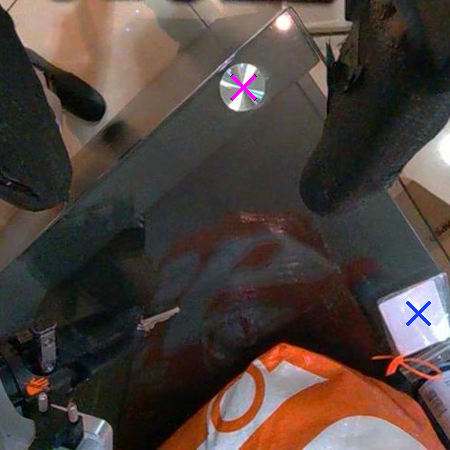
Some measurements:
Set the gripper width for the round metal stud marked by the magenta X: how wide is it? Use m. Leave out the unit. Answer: 0.027
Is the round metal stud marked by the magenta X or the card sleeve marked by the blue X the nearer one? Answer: round metal stud
